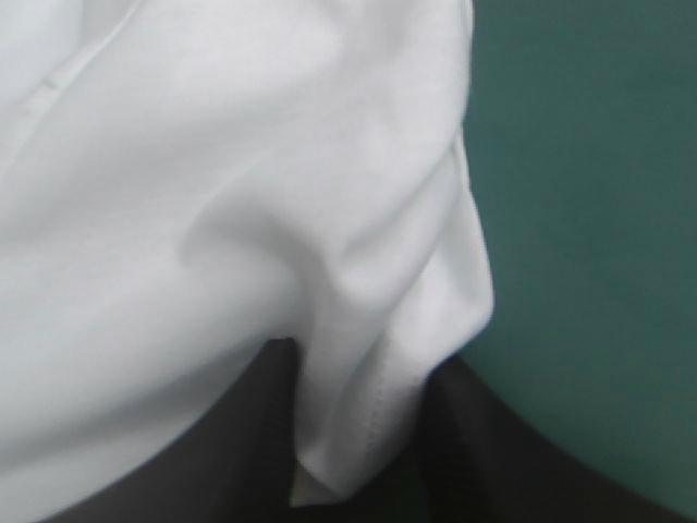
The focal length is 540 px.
**Question:** Is the point at (320, 85) farther from the camera than the point at (400, 416), or is it the other way around? Tell me briefly.
**Answer:** The point at (320, 85) is deeper.

**Question:** Judging by depth only, is the point at (643, 39) nearer to the viewer than the point at (60, 344)? Write 1 for yes and 0 for no.
**Answer:** 0

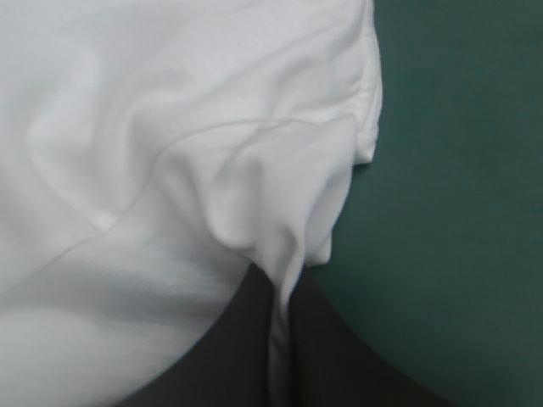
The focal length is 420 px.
**Question:** Is the point at (417, 370) farther from the camera than the point at (42, 86), or is it the other way around? Tell me briefly.
**Answer:** The point at (42, 86) is deeper.

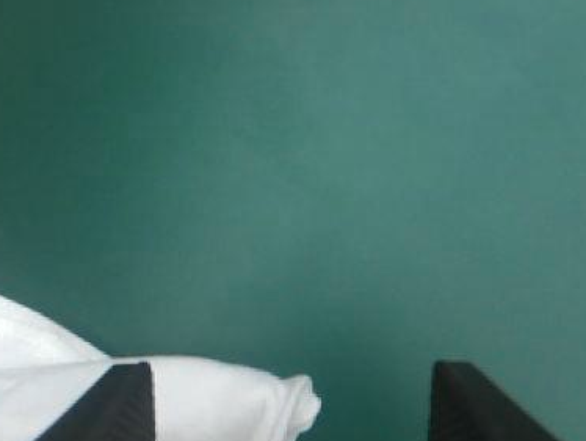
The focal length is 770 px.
**Question:** Is the point at (209, 438) farther from the camera than the point at (411, 149), or is it the other way around? Tell me briefly.
**Answer:** The point at (411, 149) is deeper.

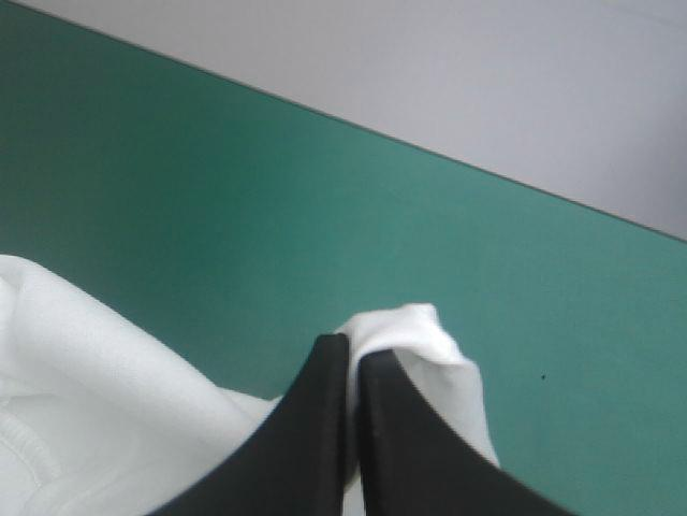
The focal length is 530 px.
**Question:** Is the point at (309, 87) farther from the camera than the point at (281, 246), or is it the other way around? Tell me briefly.
**Answer:** The point at (309, 87) is deeper.

